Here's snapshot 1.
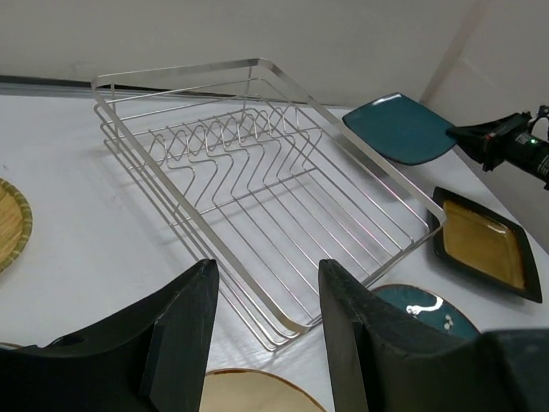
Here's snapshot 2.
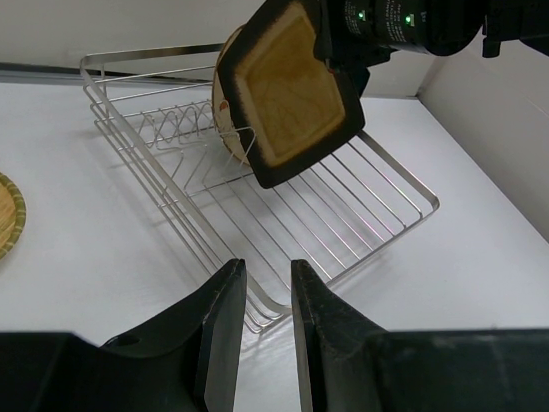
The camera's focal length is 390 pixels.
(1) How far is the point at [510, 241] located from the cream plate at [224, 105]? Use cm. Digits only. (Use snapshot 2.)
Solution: 55.9
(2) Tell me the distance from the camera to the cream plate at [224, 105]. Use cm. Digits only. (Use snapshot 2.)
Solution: 55.6
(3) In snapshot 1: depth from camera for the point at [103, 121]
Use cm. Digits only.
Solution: 58.9
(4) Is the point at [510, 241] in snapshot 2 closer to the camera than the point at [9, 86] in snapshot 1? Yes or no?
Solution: No
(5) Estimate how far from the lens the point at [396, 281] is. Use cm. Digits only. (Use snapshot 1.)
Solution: 56.0
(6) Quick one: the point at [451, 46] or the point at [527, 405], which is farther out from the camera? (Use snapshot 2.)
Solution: point at [451, 46]
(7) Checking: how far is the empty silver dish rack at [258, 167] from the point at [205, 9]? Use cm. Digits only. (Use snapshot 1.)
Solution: 26.6
